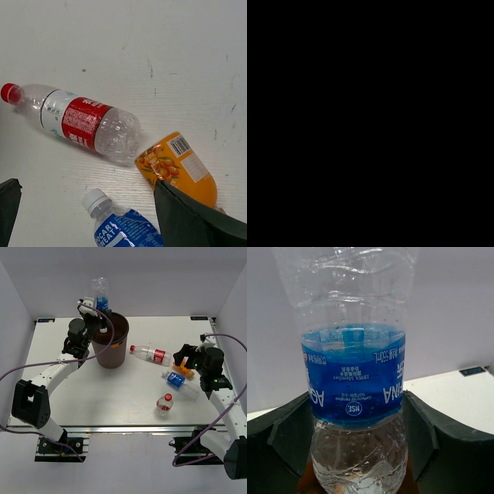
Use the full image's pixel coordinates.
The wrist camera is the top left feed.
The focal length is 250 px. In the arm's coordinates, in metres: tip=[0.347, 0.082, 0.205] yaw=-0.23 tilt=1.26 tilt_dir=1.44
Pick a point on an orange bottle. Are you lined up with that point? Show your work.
Orange bottle: pixel (177, 163)
Spot straight below the gripper: (128, 215)
Gap right in the image: about 0.057 m
Gap up in the image: about 0.047 m
Image right, in the arm's axes = (cos(yaw), sin(yaw)) = (cos(-0.23), sin(-0.23)) = (0.974, -0.228)
Image up, in the arm's axes = (-sin(yaw), cos(yaw)) = (0.228, 0.974)
Move = gap right * image right + gap up * image up = 0.057 * (0.974, -0.228) + 0.047 * (0.228, 0.974) = (0.066, 0.033) m
Target = tip + move = (0.347, 0.082) + (0.066, 0.033) = (0.413, 0.115) m
Distance to move = sqrt(0.066^2 + 0.033^2) = 0.074 m
Lined up (within 0.02 m)? 0.074 >= 0.02, so no
